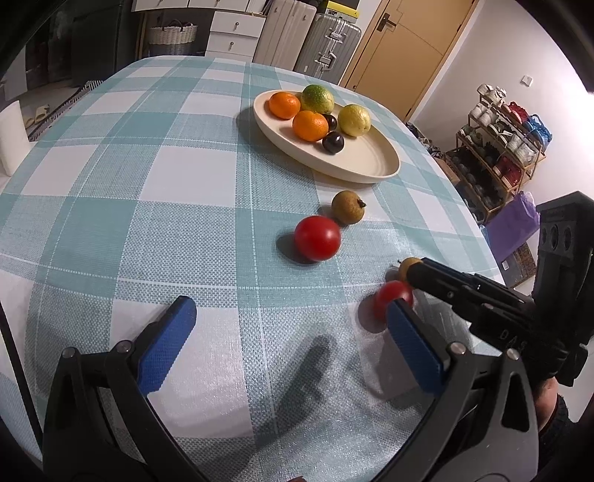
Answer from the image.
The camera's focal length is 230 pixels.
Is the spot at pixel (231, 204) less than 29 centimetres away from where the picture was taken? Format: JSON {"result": true}
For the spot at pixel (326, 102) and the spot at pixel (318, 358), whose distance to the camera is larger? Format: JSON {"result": "spot at pixel (326, 102)"}
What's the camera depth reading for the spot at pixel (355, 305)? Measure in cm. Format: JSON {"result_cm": 17.0}
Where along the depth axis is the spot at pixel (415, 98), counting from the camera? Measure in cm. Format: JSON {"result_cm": 217.0}
